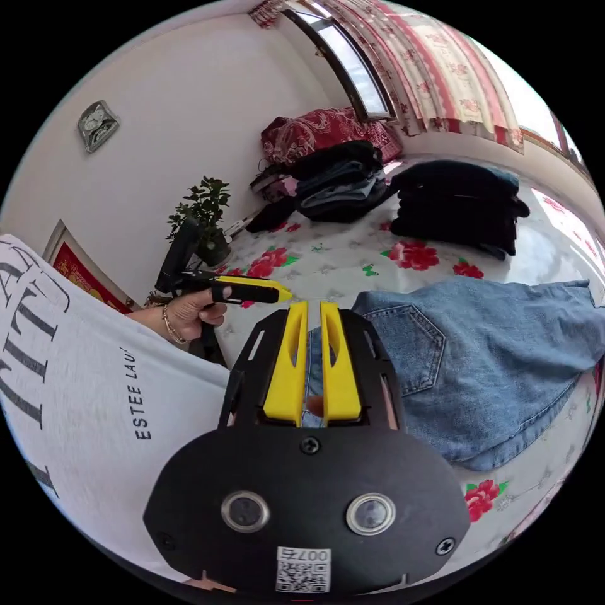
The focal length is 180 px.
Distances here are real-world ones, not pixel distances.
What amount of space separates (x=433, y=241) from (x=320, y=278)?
0.408 metres

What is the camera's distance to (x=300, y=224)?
0.925 m

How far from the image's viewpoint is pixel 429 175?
13.58 inches

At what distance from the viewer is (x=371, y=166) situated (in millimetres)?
524

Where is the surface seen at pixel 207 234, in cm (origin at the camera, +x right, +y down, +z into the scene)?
(-51.5, -39.4, 82.6)

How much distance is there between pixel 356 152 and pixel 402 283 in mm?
536

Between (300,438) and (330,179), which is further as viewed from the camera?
(330,179)

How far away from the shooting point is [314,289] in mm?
543

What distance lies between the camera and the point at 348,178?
566mm

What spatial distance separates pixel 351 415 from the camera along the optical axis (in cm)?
5.7

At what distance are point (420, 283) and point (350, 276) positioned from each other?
0.204 metres

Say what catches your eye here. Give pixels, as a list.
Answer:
- jeans (479, 371)

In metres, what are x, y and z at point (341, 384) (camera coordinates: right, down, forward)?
(0.016, 0.031, 0.068)

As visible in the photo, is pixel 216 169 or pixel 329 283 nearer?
pixel 329 283

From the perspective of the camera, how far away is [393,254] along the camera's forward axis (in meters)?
0.504

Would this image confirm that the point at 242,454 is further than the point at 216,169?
No

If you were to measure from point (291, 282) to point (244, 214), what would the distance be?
3.732ft

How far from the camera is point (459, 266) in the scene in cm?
37.1
